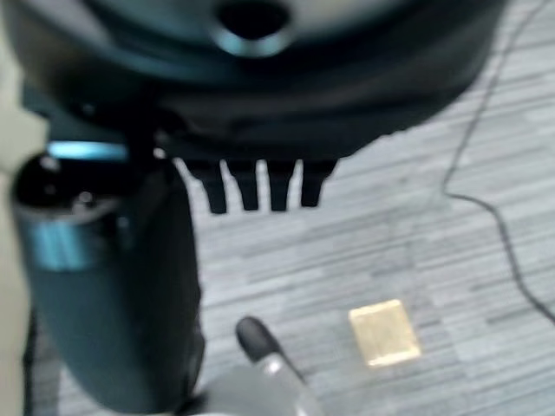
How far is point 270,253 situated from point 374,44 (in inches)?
23.99

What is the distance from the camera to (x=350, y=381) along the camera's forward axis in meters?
0.53

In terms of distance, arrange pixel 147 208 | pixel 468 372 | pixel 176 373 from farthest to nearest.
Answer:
pixel 468 372 > pixel 176 373 > pixel 147 208

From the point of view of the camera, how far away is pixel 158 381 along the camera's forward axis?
3.58 inches

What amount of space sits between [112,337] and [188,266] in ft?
0.10

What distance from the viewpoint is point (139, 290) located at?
74mm

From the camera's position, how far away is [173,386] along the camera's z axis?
3.83 inches

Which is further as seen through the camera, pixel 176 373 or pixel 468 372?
pixel 468 372

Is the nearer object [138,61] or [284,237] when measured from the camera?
[138,61]

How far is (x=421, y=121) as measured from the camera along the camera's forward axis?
0.07 m

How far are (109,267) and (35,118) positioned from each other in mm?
796

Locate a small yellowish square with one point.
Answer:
(384, 334)

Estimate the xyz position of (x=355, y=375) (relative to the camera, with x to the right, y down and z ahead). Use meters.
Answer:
(0.163, 0.326, 0.534)

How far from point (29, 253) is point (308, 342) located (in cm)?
58.7

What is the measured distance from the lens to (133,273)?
0.236 feet

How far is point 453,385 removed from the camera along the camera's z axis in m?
0.51

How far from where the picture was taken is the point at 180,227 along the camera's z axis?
0.09 meters

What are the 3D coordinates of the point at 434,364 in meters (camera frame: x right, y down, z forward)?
(0.317, 0.296, 0.522)
